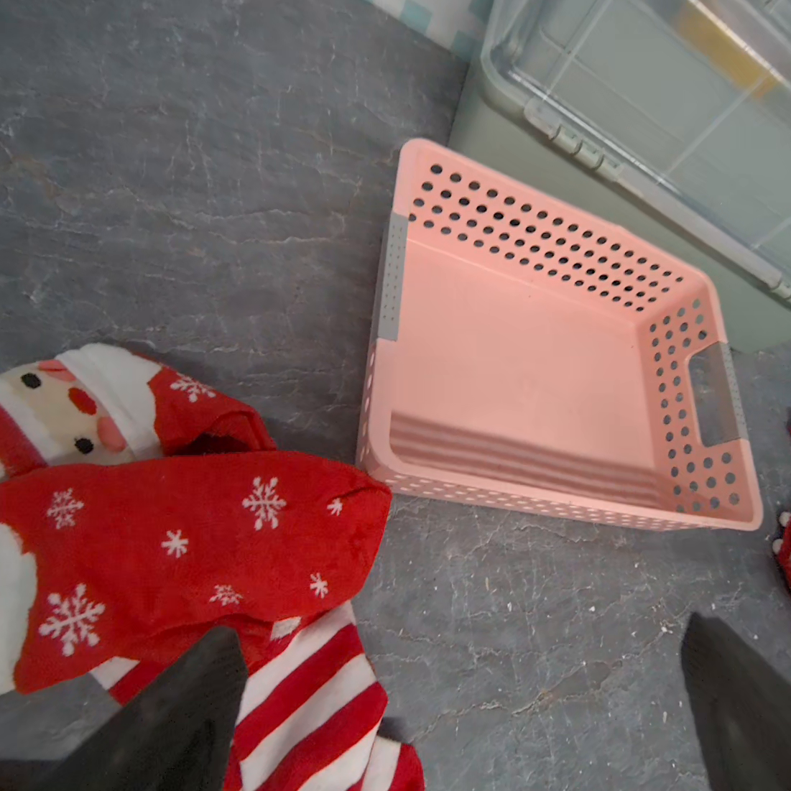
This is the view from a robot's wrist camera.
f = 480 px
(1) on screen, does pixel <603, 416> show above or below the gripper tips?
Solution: Pixel <603, 416> appears above the gripper tips in the picture.
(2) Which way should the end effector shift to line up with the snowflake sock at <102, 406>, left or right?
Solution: Pretty sure it's left.
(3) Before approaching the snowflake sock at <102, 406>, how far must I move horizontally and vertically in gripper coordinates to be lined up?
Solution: To line the gripper up with the snowflake sock at <102, 406> in its own frame, it should move 17.4 centimetres to the left and 2.7 centimetres down.
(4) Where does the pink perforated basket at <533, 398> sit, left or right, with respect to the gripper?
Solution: That's right.
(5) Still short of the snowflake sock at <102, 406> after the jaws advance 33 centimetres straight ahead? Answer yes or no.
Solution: no
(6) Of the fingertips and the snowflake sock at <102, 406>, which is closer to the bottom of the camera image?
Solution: The fingertips are closer to the bottom edge than the snowflake sock at <102, 406>.
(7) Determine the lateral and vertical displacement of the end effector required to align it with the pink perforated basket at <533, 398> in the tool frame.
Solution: Move the gripper 5.9 centimetres to the right and 9.7 centimetres down.
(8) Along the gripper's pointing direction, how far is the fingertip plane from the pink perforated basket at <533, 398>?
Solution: 27.9 centimetres along the approach axis.
